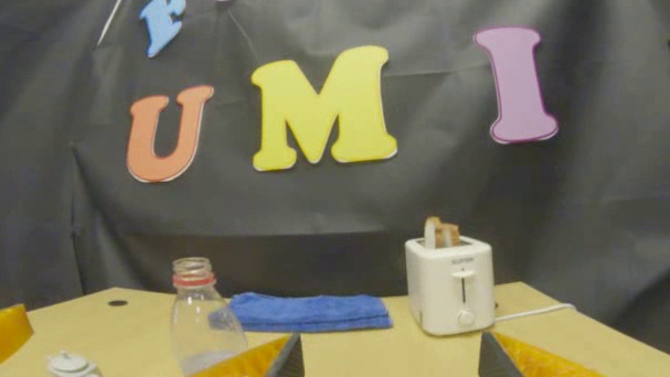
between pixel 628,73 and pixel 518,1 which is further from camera Pixel 518,1
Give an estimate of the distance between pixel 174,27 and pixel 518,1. Approx. 45.8in
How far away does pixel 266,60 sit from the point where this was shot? Approx. 37.0in
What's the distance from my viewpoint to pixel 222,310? Approx. 9.5in
